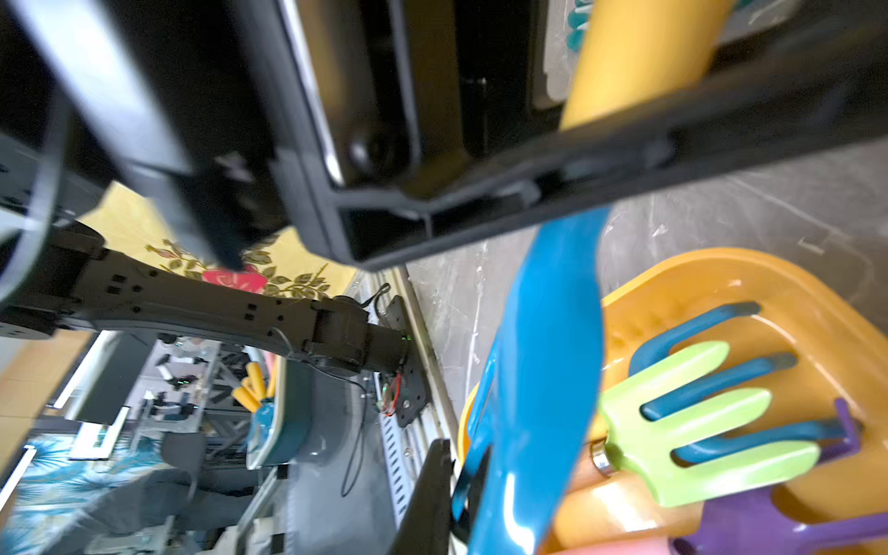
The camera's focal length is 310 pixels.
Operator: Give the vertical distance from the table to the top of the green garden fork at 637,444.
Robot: 1.8 inches
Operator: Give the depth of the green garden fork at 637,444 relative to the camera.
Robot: 8.1 inches
